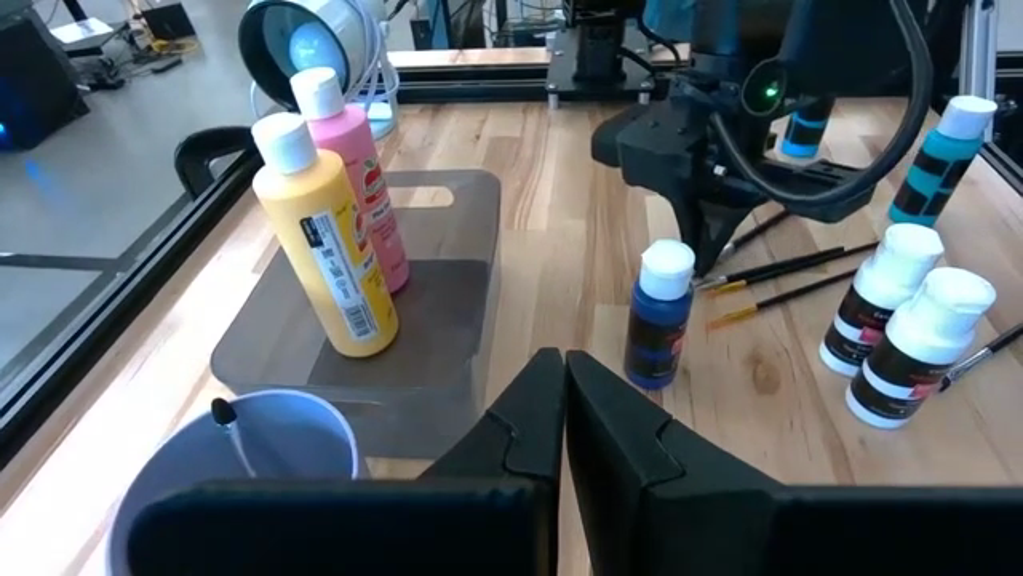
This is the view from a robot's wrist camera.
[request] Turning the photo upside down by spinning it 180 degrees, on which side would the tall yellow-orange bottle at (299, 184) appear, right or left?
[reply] right
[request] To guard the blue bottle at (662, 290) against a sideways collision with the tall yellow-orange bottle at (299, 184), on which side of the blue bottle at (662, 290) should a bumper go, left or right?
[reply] left
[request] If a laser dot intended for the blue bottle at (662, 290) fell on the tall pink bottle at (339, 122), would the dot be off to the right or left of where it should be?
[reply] left
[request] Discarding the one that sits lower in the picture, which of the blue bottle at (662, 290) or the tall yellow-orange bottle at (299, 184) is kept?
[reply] the tall yellow-orange bottle
